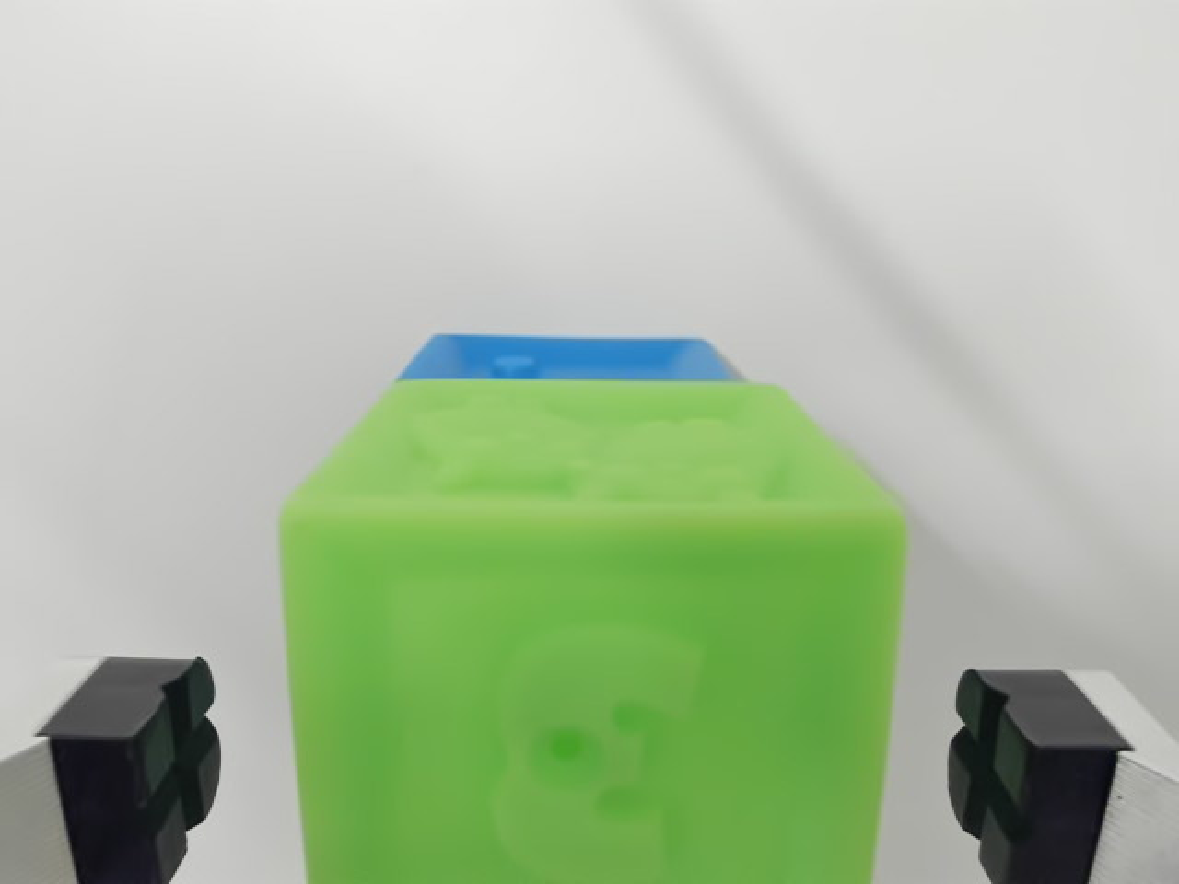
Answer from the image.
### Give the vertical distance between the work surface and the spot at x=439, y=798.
102 millimetres.

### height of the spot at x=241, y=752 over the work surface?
0 millimetres.

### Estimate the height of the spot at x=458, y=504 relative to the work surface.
100 millimetres.

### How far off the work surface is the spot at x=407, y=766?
102 millimetres.

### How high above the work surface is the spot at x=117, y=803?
100 millimetres.

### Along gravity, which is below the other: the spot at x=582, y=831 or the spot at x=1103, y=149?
The spot at x=1103, y=149.

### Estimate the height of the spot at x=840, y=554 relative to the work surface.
102 millimetres.

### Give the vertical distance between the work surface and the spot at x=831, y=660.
102 millimetres.

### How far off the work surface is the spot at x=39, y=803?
102 millimetres.

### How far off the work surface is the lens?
177 millimetres.

